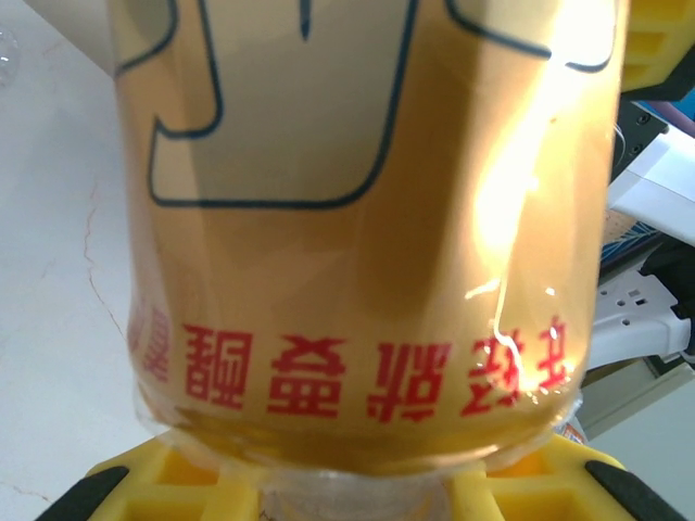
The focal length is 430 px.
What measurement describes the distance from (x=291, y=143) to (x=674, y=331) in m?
0.408

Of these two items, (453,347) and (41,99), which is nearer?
(453,347)

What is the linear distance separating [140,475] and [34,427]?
27.6 cm

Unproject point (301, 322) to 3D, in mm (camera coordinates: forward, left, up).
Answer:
(54, 6, -8)

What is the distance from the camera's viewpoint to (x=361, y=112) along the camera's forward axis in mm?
49

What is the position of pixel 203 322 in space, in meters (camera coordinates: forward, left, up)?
(0.057, 0.019, -0.008)

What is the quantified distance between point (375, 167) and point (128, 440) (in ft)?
1.082

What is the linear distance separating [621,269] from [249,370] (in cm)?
41.6

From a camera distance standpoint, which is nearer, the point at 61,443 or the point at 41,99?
the point at 61,443

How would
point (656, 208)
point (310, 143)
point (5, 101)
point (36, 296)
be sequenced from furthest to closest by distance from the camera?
1. point (5, 101)
2. point (36, 296)
3. point (656, 208)
4. point (310, 143)

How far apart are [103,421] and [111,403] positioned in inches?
0.57

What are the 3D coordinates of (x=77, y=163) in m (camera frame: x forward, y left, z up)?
(0.423, 0.271, 0.097)

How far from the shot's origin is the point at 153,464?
0.210 feet

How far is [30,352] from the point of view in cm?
29.1

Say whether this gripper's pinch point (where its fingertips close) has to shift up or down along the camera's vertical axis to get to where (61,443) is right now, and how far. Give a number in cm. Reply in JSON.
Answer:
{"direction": "down", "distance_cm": 8.3}

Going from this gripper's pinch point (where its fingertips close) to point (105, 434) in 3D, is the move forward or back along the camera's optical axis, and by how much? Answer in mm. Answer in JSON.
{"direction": "forward", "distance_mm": 200}

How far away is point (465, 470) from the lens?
0.197 ft

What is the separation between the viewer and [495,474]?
0.198 feet

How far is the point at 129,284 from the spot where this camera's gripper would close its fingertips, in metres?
0.348

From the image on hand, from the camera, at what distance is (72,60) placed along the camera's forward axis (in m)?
0.513

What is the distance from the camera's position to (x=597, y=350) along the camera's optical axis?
1.194ft

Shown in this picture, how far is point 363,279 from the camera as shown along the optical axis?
0.174ft

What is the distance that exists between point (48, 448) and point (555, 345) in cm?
31.8

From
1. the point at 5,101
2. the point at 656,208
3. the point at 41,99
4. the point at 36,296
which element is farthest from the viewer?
the point at 41,99

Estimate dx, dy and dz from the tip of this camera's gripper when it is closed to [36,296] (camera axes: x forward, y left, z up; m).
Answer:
(0.222, 0.235, 0.007)

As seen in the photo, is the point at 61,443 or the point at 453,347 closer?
the point at 453,347

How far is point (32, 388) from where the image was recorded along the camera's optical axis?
279 millimetres
